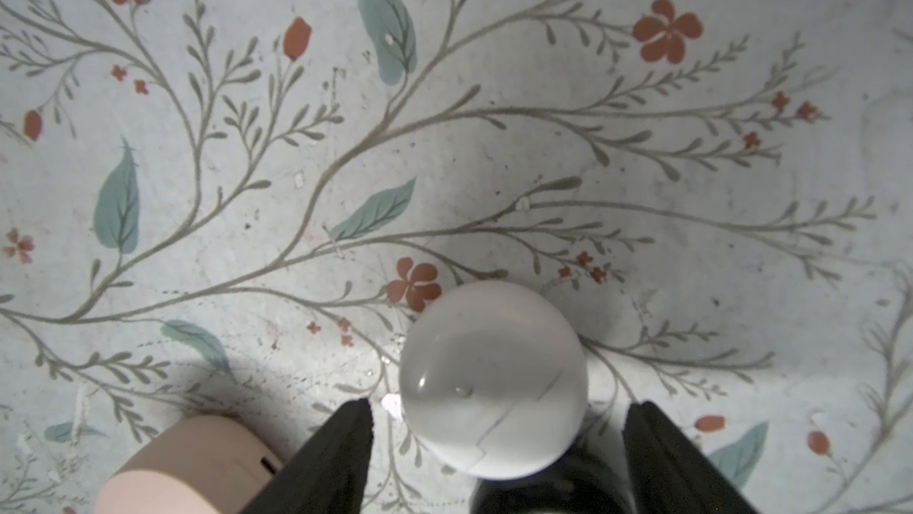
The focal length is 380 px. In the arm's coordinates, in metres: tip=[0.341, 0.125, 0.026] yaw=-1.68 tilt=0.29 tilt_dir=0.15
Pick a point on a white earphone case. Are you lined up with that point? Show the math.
White earphone case: pixel (491, 382)
Spot straight below the gripper: (504, 421)
Error right in the image ~ -0.003 m
Error up in the image ~ 0.010 m
Image right, in the arm's axes = (cos(yaw), sin(yaw)) = (cos(-1.68), sin(-1.68)) = (-0.109, -0.994)
Image up, in the arm's axes = (-sin(yaw), cos(yaw)) = (0.994, -0.109)
Move = error right * image right + error up * image up = -0.003 * (-0.109, -0.994) + 0.010 * (0.994, -0.109) = (0.010, 0.002) m
New position = tip + move = (0.341, 0.125) + (0.010, 0.002) = (0.351, 0.127) m
Length of the move = sqrt(0.010**2 + 0.002**2) = 0.010 m
Lined up (within 0.02 m)? 0.010 < 0.02, so yes
